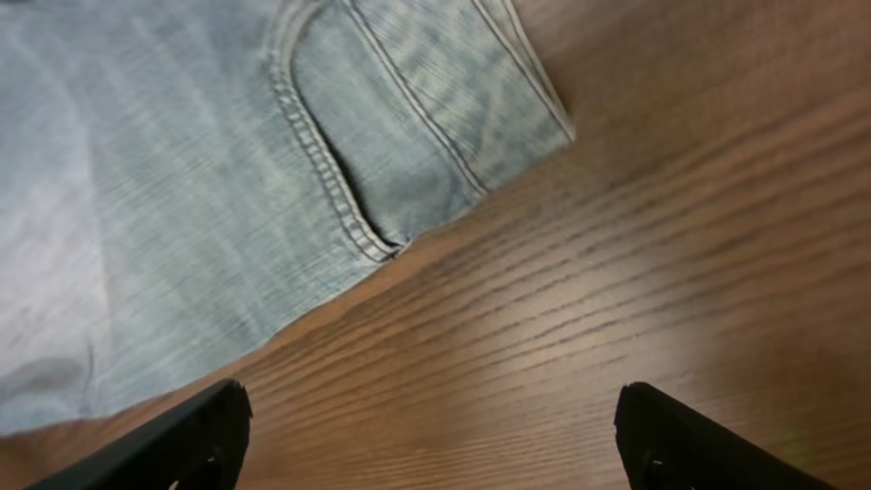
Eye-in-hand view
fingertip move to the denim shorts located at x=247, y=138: left by 85 millimeters, up by 31 millimeters, forward by 130 millimeters
